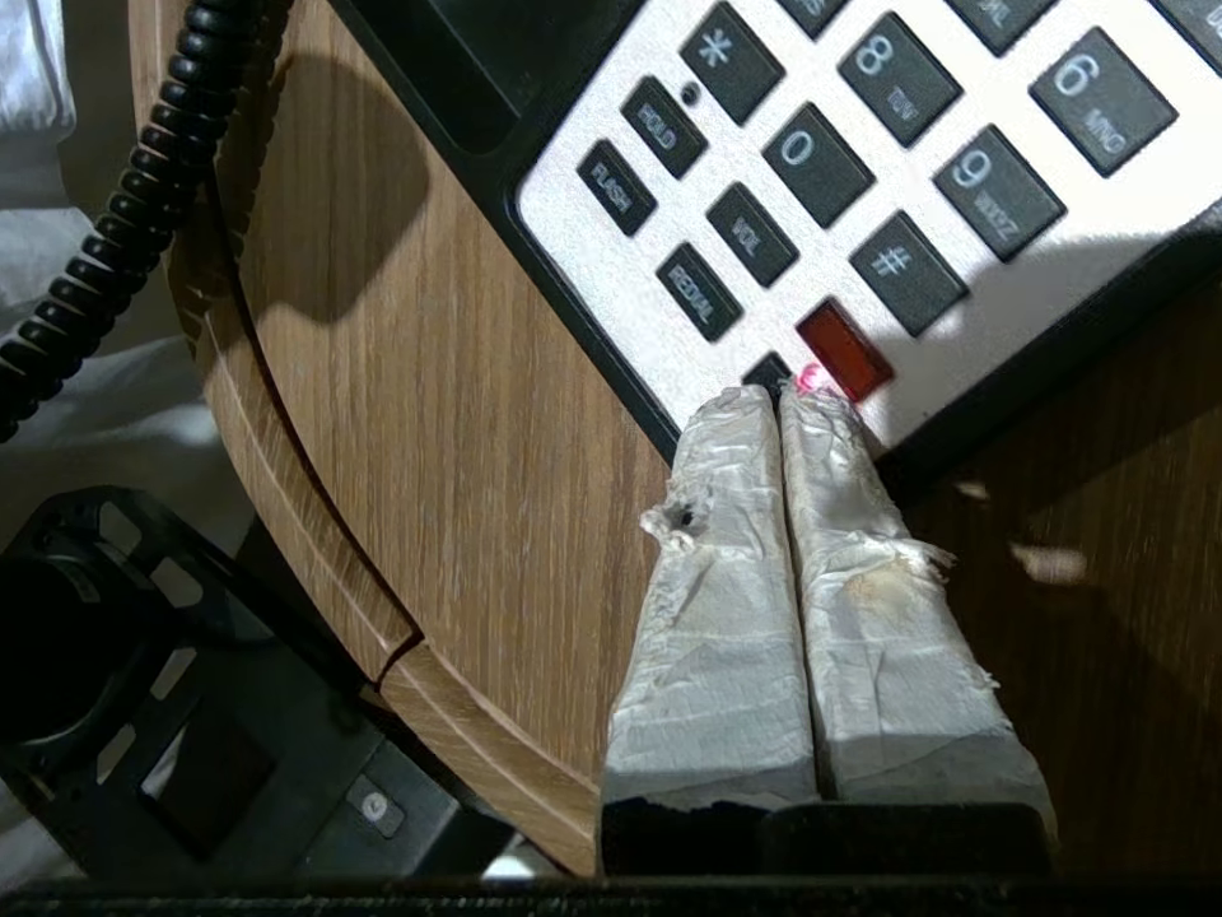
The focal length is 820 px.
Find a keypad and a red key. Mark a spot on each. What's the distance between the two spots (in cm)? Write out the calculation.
Keypad: at (905, 164), depth: about 11.1 cm
Red key: at (843, 349), depth: about 12.1 cm
Gap in the image plane: about 2.5 cm
Depth gap = 12.1 - 11.1 = 1.0 cm
Distance = sqrt(gap in the image plane^2 + depth gap^2) = sqrt(2.5^2 + 1.0^2) = 2.7 cm
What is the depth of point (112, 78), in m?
0.342
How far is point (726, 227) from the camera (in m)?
0.125
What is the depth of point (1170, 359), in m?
0.136
